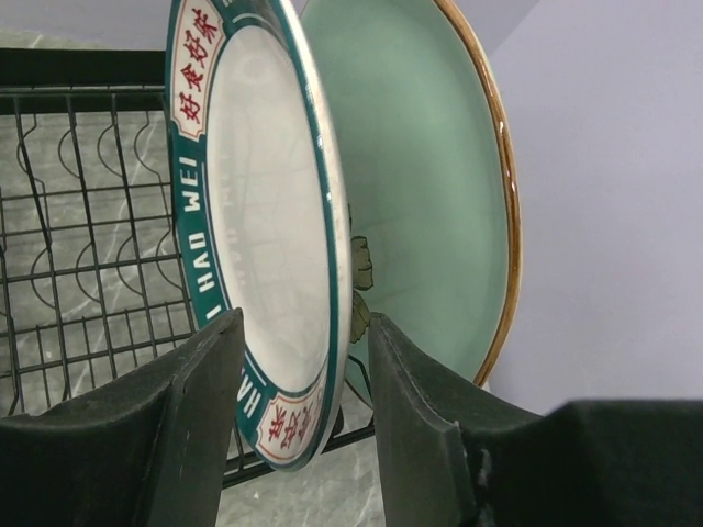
1. Please say whether the rack seen at x=46, y=68 lies to the right of the robot's hand.
A) Yes B) No
B
2. My fingers vs the pale green plate seen at x=420, y=187: how far apart, left to right?
A) 42 millimetres right B) 42 millimetres left
A
3. If the gripper moves 700 millimetres in the direction it points, is it still short of the rack seen at x=46, y=68, or not?
A) Yes B) No
B
